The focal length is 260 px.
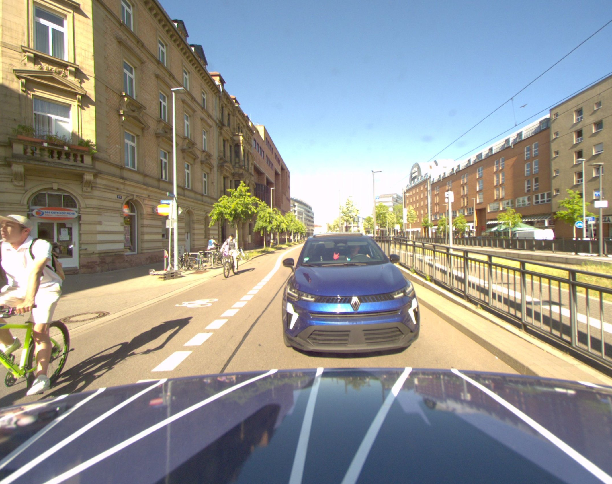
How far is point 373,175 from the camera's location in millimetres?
14105

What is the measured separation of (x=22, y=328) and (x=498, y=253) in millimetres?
20675

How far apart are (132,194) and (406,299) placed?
16005 mm

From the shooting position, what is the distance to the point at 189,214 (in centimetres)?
2114

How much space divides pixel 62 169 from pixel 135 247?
5.59 m

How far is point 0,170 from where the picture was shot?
10530 millimetres

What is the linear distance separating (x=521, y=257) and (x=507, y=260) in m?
0.99

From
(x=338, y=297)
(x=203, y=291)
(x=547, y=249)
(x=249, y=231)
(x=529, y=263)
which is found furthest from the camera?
(x=249, y=231)

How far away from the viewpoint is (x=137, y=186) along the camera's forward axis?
48.6 ft

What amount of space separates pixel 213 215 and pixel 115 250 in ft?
27.4

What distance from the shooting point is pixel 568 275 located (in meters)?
8.63

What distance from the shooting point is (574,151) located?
32.4 m

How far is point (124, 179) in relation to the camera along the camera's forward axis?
14.1 meters

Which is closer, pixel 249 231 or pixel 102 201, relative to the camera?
pixel 102 201

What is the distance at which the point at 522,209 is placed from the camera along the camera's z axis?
42.6 metres

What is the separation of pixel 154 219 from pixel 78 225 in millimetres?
4526

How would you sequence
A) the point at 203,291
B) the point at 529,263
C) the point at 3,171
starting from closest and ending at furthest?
the point at 203,291
the point at 3,171
the point at 529,263

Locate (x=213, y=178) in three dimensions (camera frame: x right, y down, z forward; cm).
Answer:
(-860, -593, 2504)

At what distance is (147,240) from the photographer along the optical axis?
15886 millimetres

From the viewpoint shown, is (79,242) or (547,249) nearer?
(79,242)

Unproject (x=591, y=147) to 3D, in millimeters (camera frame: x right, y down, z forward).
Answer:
(35554, -11694, 30202)

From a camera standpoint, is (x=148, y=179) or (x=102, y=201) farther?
(x=148, y=179)

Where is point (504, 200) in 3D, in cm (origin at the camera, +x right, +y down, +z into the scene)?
(3789, -791, 4742)
